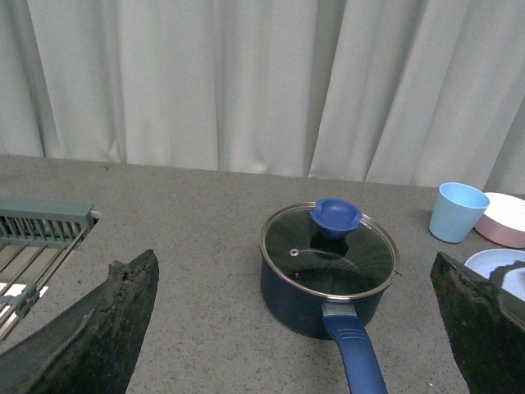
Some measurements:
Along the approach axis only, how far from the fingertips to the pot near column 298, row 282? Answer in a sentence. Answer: The forward offset of the pot near column 298, row 282 from the gripper's fingertips along the gripper's pointing direction is 18 cm.
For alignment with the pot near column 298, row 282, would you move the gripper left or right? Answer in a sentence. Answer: To center on the pot near column 298, row 282, the arm must translate right.
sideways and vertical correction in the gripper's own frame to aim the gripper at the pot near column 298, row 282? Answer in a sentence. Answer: The in-plane displacement from the gripper axis to the pot near column 298, row 282 amounts to 3 cm right and 18 cm down.
